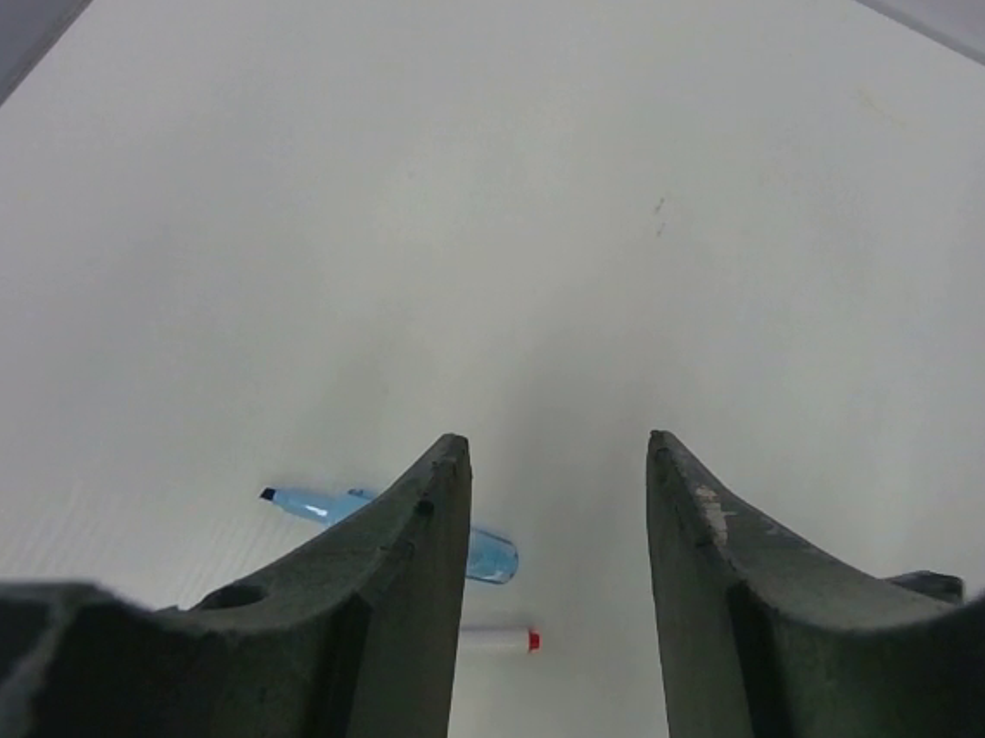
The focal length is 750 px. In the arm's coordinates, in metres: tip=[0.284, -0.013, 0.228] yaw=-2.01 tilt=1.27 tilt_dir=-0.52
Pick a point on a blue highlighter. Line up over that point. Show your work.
Blue highlighter: pixel (491, 557)
Where the gripper would land: (450, 564)
Error right in the image ~ 0.018 m
Error up in the image ~ 0.003 m
Image right, in the arm's axes = (cos(yaw), sin(yaw)) = (cos(-2.01), sin(-2.01)) = (-0.425, -0.905)
Image up, in the arm's axes = (-sin(yaw), cos(yaw)) = (0.905, -0.425)
Move = error right * image right + error up * image up = 0.018 * (-0.425, -0.905) + 0.003 * (0.905, -0.425) = (-0.005, -0.018) m
Target = tip + move = (0.284, -0.013) + (-0.005, -0.018) = (0.279, -0.031) m
Distance to move = sqrt((-0.005)**2 + (-0.018)**2) = 0.019 m
Already lined up (within 0.02 m)? 0.019 < 0.02, so yes
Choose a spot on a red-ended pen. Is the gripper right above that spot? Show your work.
Red-ended pen: pixel (498, 638)
Where the gripper would land: (450, 564)
Error right in the image ~ 0.023 m
Error up in the image ~ -0.032 m
Image right, in the arm's axes = (cos(yaw), sin(yaw)) = (cos(-2.01), sin(-2.01)) = (-0.425, -0.905)
Image up, in the arm's axes = (-sin(yaw), cos(yaw)) = (0.905, -0.425)
Move = error right * image right + error up * image up = 0.023 * (-0.425, -0.905) + (-0.032) * (0.905, -0.425) = (-0.039, -0.007) m
Target = tip + move = (0.284, -0.013) + (-0.039, -0.007) = (0.245, -0.020) m
Distance to move = sqrt((-0.039)**2 + (-0.007)**2) = 0.040 m
Lined up (within 0.02 m)? 0.040 >= 0.02, so no
